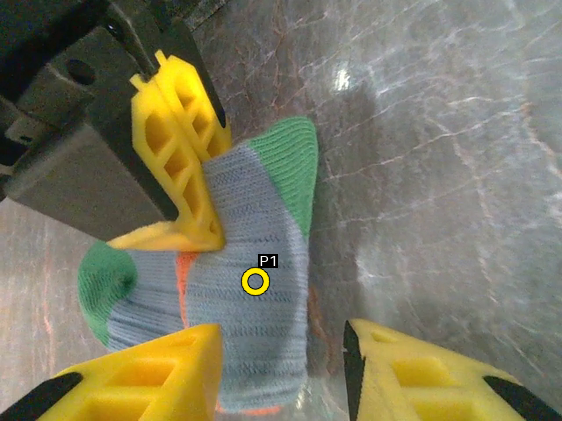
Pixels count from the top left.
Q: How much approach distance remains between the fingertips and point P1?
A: 2.3 cm
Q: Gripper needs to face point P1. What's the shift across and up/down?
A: Left by 0.9 cm and up by 0.2 cm
